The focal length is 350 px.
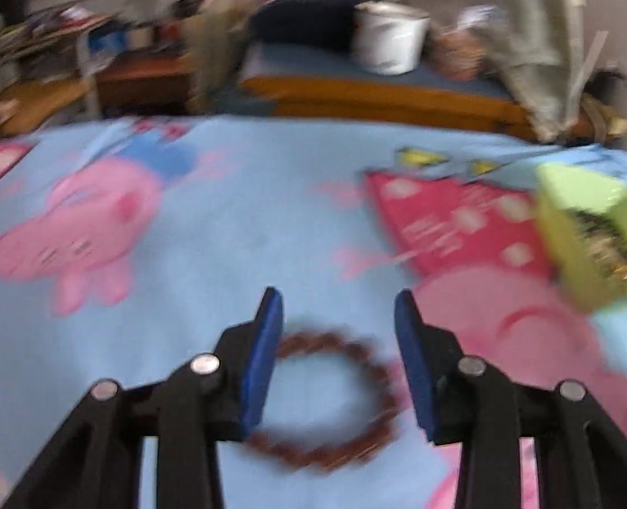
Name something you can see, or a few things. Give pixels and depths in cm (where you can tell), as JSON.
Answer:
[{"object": "white pot", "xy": [388, 38], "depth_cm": 35.8}, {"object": "light green box", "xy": [580, 190], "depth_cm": 28.5}, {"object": "blue cartoon-pig blanket", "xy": [218, 230], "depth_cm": 25.1}, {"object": "brown beaded bracelet", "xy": [332, 344]}]

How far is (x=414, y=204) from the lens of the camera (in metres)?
0.29

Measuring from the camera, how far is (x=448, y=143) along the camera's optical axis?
38.2 cm

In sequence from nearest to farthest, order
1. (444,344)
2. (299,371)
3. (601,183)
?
(444,344)
(299,371)
(601,183)

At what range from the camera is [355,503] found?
0.14 m

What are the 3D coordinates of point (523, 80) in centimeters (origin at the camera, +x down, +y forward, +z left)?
(-25.8, 40.6, -31.6)

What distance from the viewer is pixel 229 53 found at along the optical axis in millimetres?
934

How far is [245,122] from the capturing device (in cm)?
36.4

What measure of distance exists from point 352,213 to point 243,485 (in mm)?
213

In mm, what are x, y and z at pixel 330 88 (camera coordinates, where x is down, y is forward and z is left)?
(-204, 393, -20)

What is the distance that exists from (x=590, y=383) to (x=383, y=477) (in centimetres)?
16.6

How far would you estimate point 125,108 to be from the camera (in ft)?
4.22

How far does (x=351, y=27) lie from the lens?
1.358ft

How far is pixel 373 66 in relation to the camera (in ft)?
1.31

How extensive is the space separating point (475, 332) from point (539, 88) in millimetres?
419

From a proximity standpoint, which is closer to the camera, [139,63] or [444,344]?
[444,344]

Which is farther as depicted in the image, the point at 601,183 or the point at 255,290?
the point at 601,183

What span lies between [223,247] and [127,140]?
0.629ft
